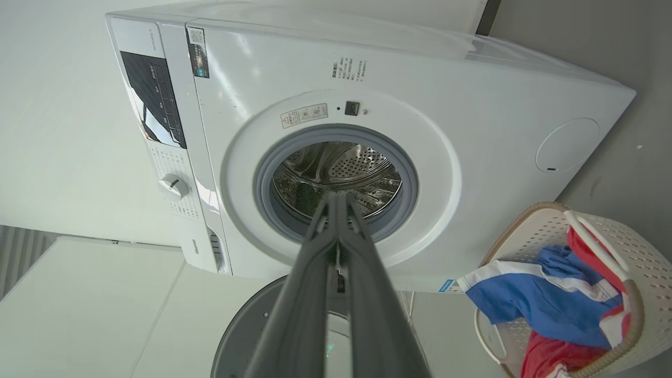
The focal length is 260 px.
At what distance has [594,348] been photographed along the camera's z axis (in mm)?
371

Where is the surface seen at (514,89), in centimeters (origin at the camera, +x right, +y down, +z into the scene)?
(27.7, -14.7, 39.0)

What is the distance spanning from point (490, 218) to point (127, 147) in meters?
1.394

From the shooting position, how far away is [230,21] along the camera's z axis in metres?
0.383

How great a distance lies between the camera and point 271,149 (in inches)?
18.91

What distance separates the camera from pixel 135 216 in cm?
138.9

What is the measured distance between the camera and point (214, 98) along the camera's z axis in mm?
404

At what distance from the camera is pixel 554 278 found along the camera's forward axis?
17.40 inches

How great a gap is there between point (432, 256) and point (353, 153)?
432mm

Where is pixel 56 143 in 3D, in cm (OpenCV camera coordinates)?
(-125.1, -19.0, 111.6)

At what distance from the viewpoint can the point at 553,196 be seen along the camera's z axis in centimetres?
52.2

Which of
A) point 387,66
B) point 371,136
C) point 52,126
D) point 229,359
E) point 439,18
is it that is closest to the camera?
point 387,66

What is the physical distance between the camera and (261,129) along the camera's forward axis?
1.483 feet

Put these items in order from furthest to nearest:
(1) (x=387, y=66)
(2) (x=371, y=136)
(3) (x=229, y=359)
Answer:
(3) (x=229, y=359) > (2) (x=371, y=136) > (1) (x=387, y=66)

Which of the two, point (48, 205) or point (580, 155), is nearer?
point (580, 155)

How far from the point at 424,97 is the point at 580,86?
0.246 metres

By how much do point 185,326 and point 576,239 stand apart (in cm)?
149.8

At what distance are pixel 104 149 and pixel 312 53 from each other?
125.6 centimetres

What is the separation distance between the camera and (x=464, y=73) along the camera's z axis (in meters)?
0.376

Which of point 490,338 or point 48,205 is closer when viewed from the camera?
point 490,338

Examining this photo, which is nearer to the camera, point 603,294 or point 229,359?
point 603,294

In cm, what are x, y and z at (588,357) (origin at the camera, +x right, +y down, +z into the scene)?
(37.8, 25.7, 35.9)

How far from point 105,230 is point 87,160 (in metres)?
0.510
